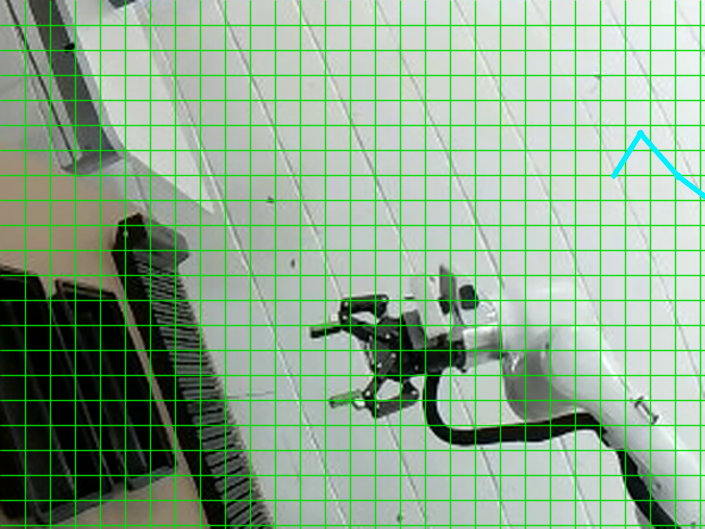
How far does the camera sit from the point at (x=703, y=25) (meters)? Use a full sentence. The photo places the point at (x=703, y=25) at a depth of 2.2m.
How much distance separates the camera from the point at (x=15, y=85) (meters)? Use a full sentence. The distance from the camera to the point at (x=15, y=85) comes out to 2.5m.
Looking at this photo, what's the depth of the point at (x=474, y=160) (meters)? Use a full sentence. The distance from the camera to the point at (x=474, y=160) is 2.2m.
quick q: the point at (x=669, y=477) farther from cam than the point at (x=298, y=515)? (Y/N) N.
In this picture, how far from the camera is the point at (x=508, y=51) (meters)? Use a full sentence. The point at (x=508, y=51) lies at roughly 2.2m from the camera.
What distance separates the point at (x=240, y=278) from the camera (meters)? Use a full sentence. The distance from the camera to the point at (x=240, y=278) comes out to 2.2m.
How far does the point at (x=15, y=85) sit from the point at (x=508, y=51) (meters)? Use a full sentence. As the crow flies, the point at (x=508, y=51) to the point at (x=15, y=85) is 1.4m.
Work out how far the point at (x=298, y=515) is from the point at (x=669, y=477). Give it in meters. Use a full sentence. The Euclidean distance from the point at (x=298, y=515) to the point at (x=669, y=477) measures 1.3m.
